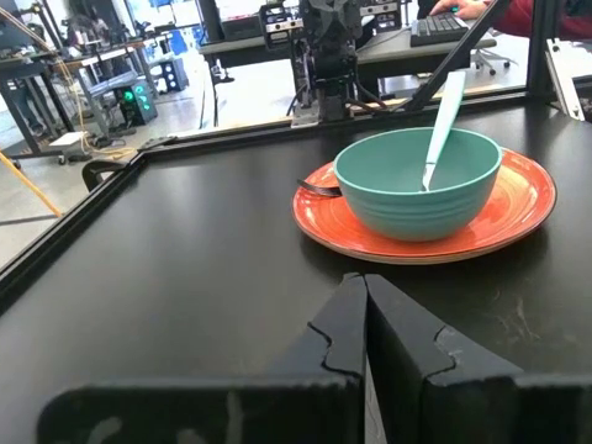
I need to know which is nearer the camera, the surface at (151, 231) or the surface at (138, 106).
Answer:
The surface at (151, 231)
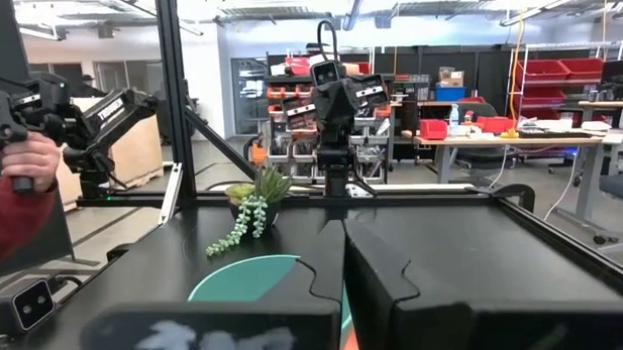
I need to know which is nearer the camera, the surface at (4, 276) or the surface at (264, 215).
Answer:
The surface at (264, 215)
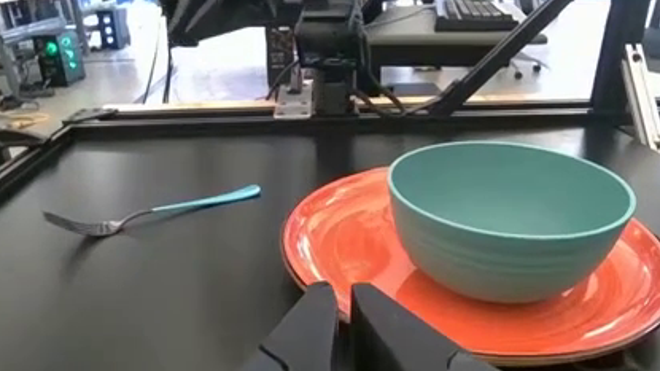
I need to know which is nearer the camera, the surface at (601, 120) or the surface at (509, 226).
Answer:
The surface at (509, 226)
